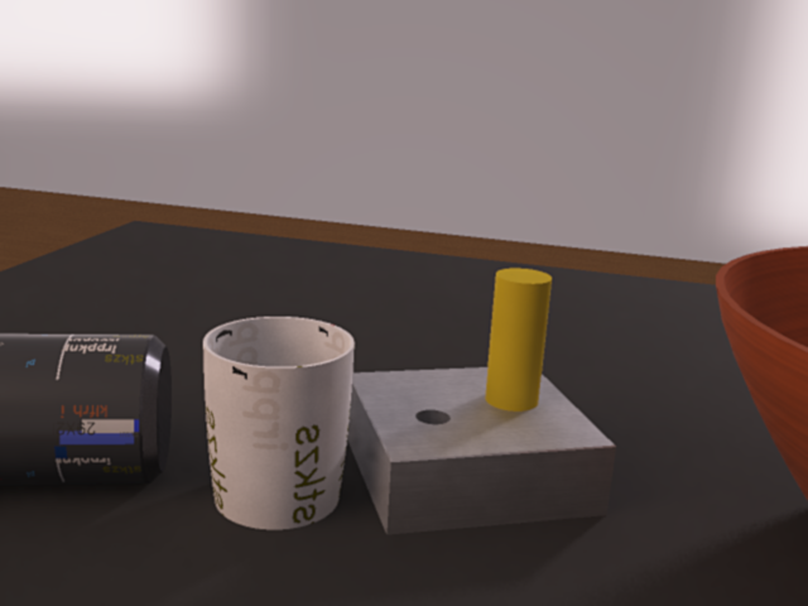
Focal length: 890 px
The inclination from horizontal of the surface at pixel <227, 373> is 90°.
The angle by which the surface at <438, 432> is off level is 0°.
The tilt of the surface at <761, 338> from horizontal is 73°.
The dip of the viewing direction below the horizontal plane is 17°.
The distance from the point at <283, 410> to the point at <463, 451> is 6.3 cm.
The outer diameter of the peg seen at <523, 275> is 2.1 cm.
